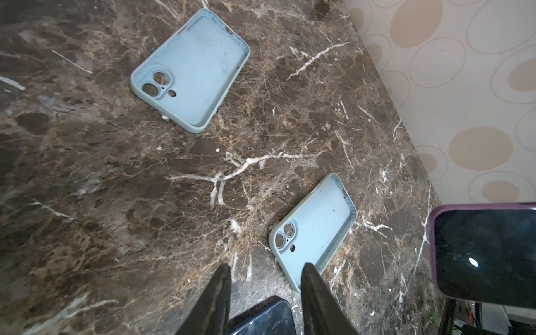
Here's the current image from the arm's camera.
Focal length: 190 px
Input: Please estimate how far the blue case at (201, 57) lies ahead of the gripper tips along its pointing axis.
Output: 19.0 cm
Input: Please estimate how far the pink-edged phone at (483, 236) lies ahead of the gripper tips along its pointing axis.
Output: 3.2 cm
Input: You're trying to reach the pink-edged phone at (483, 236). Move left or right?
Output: right
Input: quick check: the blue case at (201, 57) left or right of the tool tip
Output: left
